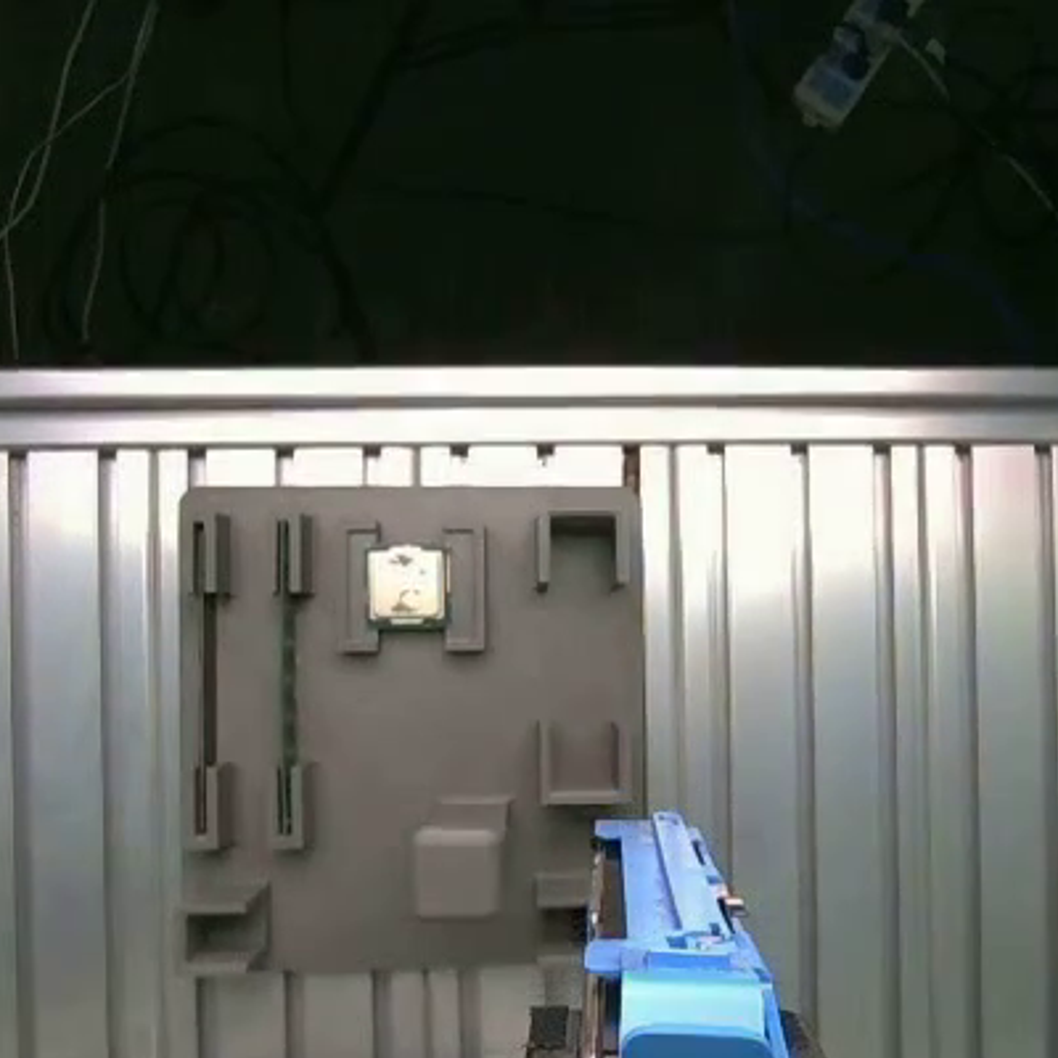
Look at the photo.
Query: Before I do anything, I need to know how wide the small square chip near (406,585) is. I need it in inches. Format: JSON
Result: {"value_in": 1.3}
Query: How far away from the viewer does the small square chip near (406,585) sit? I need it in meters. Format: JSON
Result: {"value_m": 0.460}
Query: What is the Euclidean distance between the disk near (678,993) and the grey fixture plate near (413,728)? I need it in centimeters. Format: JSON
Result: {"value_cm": 35.9}
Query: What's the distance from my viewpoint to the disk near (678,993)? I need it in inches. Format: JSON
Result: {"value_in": 4.9}
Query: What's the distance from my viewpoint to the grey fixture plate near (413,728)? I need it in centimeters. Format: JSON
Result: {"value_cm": 47.0}
